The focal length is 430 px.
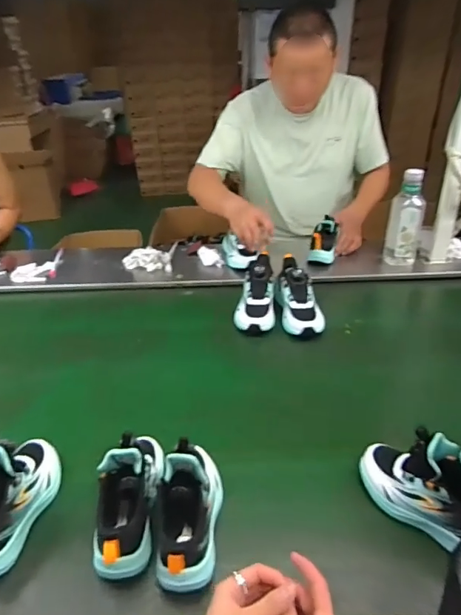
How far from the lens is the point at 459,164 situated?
1114mm

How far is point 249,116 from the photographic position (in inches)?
53.78

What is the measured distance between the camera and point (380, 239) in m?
1.308

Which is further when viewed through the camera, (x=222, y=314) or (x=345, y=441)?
(x=222, y=314)

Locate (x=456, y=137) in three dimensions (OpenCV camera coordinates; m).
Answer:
(0.569, -0.430, 1.101)

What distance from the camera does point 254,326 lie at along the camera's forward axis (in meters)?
0.951

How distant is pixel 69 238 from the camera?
1.859 meters

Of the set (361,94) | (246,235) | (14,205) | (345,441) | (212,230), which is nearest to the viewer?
(345,441)

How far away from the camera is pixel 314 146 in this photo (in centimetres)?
140.5

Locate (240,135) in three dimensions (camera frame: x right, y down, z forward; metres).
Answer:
(0.033, -0.555, 1.383)

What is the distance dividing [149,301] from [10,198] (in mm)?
872

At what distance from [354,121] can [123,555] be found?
134.8 cm

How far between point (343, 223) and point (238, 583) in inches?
41.22

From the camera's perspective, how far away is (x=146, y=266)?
1.196 meters

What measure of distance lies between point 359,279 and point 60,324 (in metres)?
0.834

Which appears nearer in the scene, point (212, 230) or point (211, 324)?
point (211, 324)

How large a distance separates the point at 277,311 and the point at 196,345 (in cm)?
22.5

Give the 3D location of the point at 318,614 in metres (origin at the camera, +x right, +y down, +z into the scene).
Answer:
(0.085, 0.295, 0.425)

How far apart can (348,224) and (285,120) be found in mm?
410

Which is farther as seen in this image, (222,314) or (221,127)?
(221,127)

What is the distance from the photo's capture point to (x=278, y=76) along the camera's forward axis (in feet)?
3.974

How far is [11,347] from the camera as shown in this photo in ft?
3.247

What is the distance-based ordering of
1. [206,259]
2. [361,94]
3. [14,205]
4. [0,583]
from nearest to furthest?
[0,583] < [206,259] < [361,94] < [14,205]
